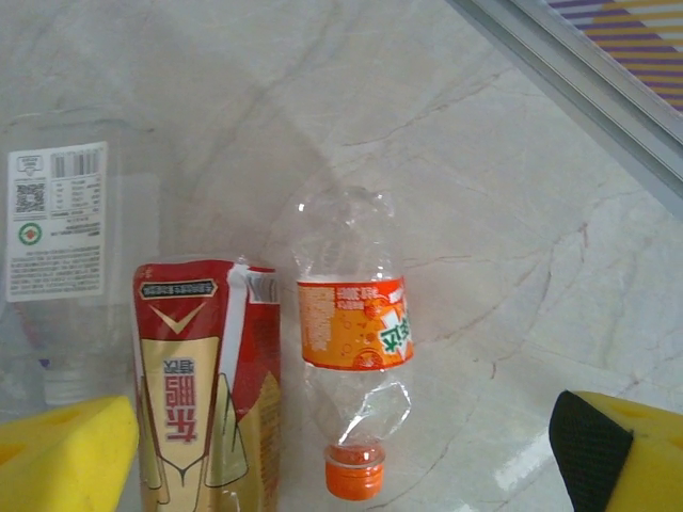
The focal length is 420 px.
- Compute the distance from the fingertips to the orange-labelled bottle at x=352, y=341.
a) 17.7 cm b) 30.3 cm c) 51.9 cm d) 10.3 cm
- d)
